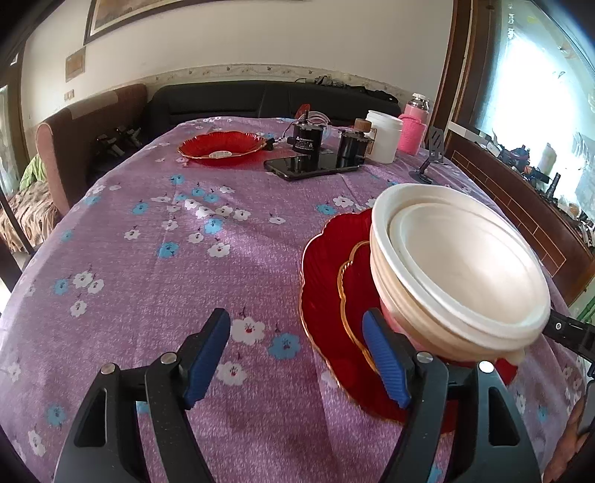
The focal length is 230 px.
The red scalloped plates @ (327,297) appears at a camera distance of 16 cm.
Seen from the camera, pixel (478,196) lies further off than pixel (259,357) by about 30 cm.
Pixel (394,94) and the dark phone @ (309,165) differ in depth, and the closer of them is the dark phone @ (309,165).
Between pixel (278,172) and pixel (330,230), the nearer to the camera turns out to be pixel (330,230).
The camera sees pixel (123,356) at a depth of 13 cm.
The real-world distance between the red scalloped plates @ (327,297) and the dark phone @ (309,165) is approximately 30 cm.
